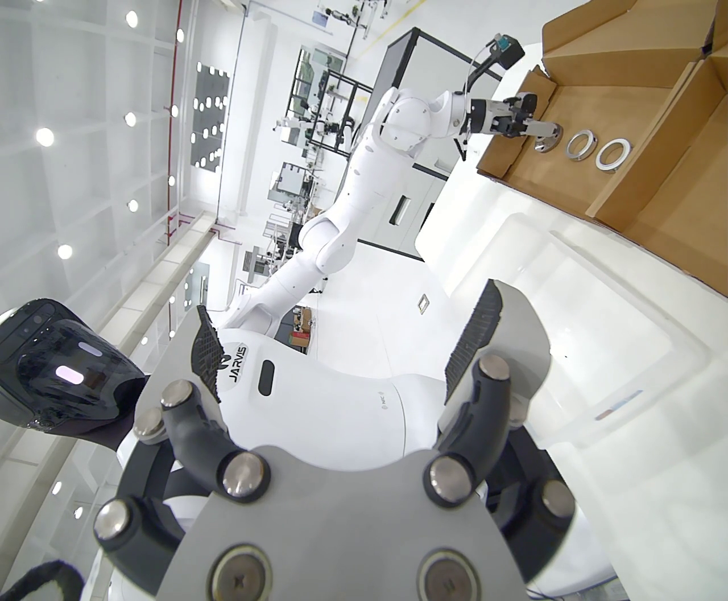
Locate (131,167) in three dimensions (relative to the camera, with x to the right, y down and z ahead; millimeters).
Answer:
(-3469, -1986, 4248)

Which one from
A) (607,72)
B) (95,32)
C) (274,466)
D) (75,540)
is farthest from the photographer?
(75,540)

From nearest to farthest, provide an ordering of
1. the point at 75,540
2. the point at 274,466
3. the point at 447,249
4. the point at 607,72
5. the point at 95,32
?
the point at 274,466 < the point at 607,72 < the point at 447,249 < the point at 95,32 < the point at 75,540

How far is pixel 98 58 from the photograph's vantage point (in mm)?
3119

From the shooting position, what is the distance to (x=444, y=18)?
269.7cm

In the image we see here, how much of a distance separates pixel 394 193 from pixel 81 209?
4.67 m

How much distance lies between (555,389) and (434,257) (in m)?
0.52

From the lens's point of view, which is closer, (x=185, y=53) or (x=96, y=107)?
(x=96, y=107)

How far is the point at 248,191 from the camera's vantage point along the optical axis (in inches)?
215.12

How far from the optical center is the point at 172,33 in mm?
4090

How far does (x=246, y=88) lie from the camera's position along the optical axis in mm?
4611

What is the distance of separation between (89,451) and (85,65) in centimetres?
518.0

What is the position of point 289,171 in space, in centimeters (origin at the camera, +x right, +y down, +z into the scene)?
(-90.4, -178.7, 403.5)

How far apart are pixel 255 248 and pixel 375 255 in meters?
3.14

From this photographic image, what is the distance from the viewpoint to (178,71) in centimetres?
444.4

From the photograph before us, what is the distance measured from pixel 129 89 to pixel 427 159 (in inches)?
198.79

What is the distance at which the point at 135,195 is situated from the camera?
4511 mm

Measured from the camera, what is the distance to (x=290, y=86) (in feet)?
14.93

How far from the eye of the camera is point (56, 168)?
121.13 inches

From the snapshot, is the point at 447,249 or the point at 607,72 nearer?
the point at 607,72

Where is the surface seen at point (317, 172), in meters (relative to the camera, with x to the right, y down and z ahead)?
(-0.512, -1.841, 4.197)

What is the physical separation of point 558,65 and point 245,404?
80.3cm
